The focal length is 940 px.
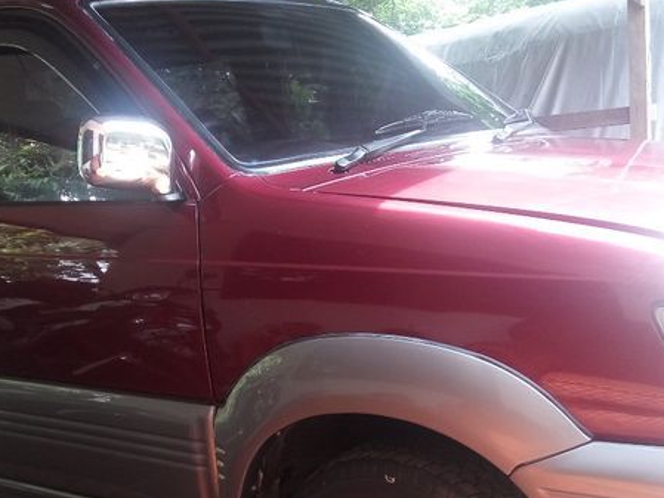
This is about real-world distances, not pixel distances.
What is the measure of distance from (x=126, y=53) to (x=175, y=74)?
0.15 meters

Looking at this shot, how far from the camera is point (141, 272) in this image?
8.32ft

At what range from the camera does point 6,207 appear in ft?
9.39

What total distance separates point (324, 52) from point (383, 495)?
5.29 ft

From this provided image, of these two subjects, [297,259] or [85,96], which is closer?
[297,259]

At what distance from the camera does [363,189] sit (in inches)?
90.3

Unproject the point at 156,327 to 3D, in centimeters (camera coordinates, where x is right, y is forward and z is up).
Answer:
(-48, 253, -21)

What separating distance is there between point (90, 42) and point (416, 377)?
1.40 m

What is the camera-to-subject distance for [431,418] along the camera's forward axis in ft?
6.63

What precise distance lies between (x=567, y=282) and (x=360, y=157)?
83 cm

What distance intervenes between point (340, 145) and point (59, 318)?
38.1 inches

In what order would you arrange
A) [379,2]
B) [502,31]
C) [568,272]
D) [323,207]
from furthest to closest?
1. [379,2]
2. [502,31]
3. [323,207]
4. [568,272]

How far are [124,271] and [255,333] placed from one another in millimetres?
470

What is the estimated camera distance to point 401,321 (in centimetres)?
209

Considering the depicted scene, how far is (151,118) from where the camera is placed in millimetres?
2569

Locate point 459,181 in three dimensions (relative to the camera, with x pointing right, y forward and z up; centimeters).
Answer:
(31, 231, 16)

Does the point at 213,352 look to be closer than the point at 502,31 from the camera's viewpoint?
Yes

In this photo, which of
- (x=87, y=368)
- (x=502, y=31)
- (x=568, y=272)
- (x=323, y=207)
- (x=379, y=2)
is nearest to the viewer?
(x=568, y=272)

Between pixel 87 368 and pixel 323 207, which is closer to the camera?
pixel 323 207

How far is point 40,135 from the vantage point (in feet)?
9.31

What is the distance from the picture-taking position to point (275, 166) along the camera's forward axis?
8.31ft

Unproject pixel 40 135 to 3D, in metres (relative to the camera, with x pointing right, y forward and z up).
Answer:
(-0.89, 2.84, 0.35)

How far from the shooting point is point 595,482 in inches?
73.3
